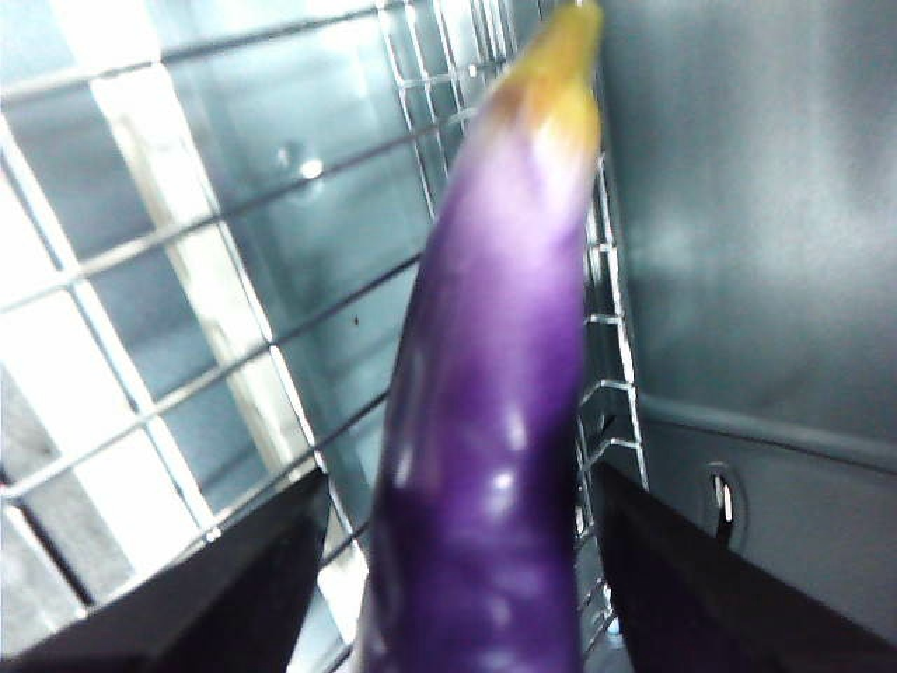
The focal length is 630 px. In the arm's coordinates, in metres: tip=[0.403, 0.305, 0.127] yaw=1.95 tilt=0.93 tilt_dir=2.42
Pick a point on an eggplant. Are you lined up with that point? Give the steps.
Eggplant: pixel (471, 582)
Going straight down, the gripper lands at: (209, 432)
Error right in the picture: about -0.023 m (as if seen from straight overhead; perspective puts the point's pixel right of the landing spot)
Error up in the picture: about -0.006 m
Picture right, in the arm's axes = (cos(yaw), sin(yaw)) = (cos(1.95), sin(1.95)) = (-0.370, 0.929)
Picture up, in the arm's axes = (-sin(yaw), cos(yaw)) = (-0.929, -0.370)
Move = error right * picture right + error up * picture up = -0.023 * (-0.370, 0.929) + (-0.006) * (-0.929, -0.370) = (0.014, -0.019) m
Target = tip + move = (0.403, 0.305) + (0.014, -0.019) = (0.417, 0.286) m
Length of the move = sqrt(0.014^2 + (-0.019)^2) = 0.024 m
Lined up (within 0.02 m)? 0.024 >= 0.02, so no
